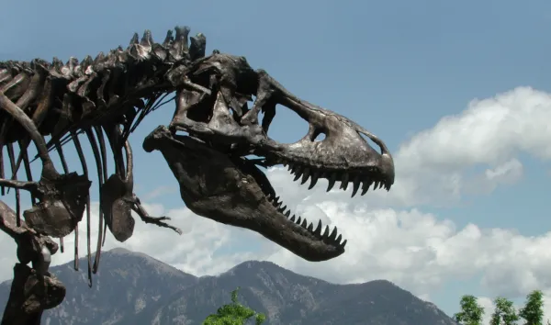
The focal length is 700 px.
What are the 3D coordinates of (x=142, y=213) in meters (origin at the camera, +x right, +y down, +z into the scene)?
(-1.59, 0.61, 8.36)

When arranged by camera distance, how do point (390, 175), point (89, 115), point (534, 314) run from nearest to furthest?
point (390, 175) < point (89, 115) < point (534, 314)

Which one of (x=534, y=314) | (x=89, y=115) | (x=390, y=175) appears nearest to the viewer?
(x=390, y=175)

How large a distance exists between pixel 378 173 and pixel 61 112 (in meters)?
3.71

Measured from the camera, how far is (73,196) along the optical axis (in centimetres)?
735

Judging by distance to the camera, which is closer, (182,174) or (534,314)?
(182,174)

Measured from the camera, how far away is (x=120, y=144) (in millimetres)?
8281

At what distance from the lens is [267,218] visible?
655cm

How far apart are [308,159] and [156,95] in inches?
89.3

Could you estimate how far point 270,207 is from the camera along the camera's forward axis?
6.60 meters

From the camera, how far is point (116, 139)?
830 centimetres

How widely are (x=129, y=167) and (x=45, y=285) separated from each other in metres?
1.75

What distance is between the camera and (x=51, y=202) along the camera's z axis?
23.7ft

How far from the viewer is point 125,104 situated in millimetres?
7797

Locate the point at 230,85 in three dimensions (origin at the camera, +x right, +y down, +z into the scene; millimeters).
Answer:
(-456, -785, 7129)

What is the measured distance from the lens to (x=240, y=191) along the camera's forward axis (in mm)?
6676

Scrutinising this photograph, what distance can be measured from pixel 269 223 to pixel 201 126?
115 cm

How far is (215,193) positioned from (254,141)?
636 millimetres

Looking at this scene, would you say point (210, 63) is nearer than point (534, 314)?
Yes

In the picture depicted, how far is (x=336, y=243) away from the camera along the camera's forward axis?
6426mm

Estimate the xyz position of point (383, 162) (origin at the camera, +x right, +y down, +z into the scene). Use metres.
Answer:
(0.97, 0.00, 6.29)

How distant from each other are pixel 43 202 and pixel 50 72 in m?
1.58

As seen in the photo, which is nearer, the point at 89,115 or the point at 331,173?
the point at 331,173
